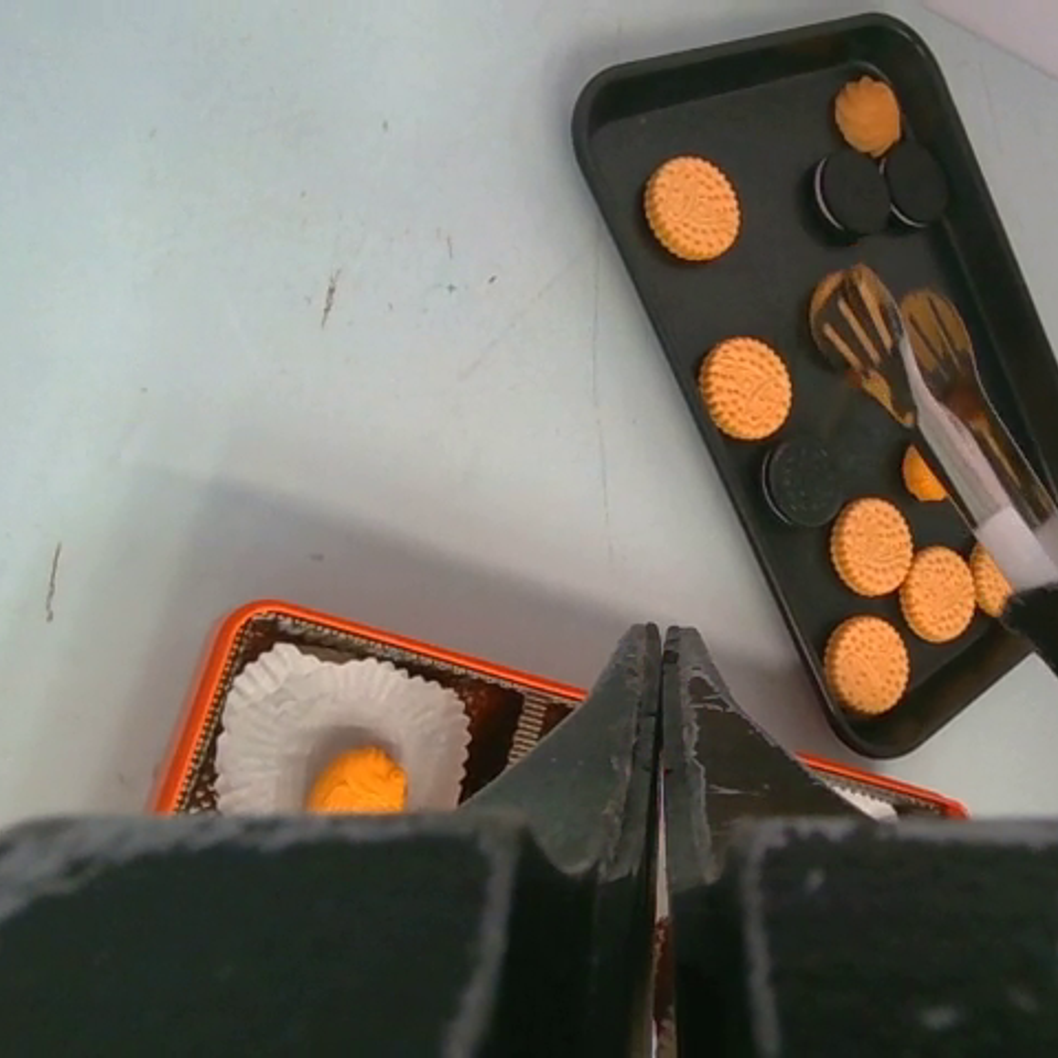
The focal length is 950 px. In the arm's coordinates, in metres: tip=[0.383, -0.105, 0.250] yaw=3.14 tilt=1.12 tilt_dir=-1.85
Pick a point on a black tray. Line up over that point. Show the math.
Black tray: at (728, 100)
Going straight down, the gripper lands at: (358, 672)
Error right in the image: about 0.165 m
Error up in the image: about 0.282 m
Image right, in the arm's axes = (cos(yaw), sin(yaw)) = (cos(3.14), sin(3.14)) = (-1.000, 0.002)
Image up, in the arm's axes = (-sin(yaw), cos(yaw)) = (-0.002, -1.000)
Move = error right * image right + error up * image up = 0.165 * (-1.000, 0.002) + 0.282 * (-0.002, -1.000) = (-0.166, -0.282) m
Target = tip + move = (0.383, -0.105) + (-0.166, -0.282) = (0.217, -0.387) m
Distance to move = sqrt((-0.166)^2 + (-0.282)^2) = 0.327 m
Lined up already (within 0.02 m)? 0.327 >= 0.02, so no
